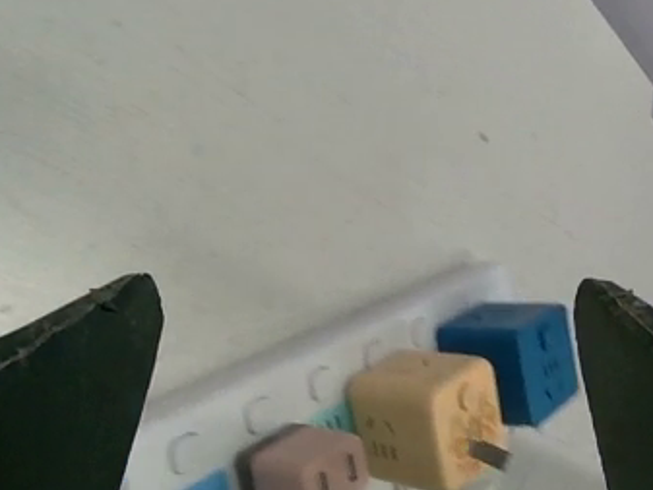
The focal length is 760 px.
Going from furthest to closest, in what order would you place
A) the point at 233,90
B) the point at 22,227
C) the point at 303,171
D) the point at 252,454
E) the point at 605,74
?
the point at 605,74 → the point at 303,171 → the point at 233,90 → the point at 252,454 → the point at 22,227

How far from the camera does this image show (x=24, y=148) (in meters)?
0.327

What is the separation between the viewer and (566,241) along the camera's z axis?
2.090ft

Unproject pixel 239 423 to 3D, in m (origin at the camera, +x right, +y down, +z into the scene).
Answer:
(-0.039, 0.082, 0.359)

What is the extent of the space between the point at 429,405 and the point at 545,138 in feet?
1.084

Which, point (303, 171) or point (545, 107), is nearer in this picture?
point (303, 171)

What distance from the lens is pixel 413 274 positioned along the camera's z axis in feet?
1.627

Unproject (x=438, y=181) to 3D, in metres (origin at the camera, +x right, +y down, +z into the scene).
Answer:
(0.078, -0.044, 0.519)

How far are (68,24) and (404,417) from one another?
9.45 inches

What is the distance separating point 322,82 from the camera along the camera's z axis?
44.7 cm

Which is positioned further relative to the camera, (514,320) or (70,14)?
(514,320)

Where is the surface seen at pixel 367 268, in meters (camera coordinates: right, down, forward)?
(0.026, 0.014, 0.466)

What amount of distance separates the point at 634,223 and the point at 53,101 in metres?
0.579

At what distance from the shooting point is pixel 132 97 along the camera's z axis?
0.362m

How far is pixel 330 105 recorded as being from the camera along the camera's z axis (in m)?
0.450

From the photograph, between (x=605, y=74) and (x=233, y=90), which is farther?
(x=605, y=74)

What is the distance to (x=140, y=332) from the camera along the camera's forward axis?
5.72 inches

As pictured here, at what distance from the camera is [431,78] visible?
51.7 cm

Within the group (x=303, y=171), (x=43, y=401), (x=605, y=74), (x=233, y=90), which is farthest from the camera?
(x=605, y=74)

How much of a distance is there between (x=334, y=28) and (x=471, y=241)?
7.23 inches

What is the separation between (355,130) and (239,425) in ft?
0.635

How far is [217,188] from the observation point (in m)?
0.393

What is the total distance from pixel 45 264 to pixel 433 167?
27.1cm
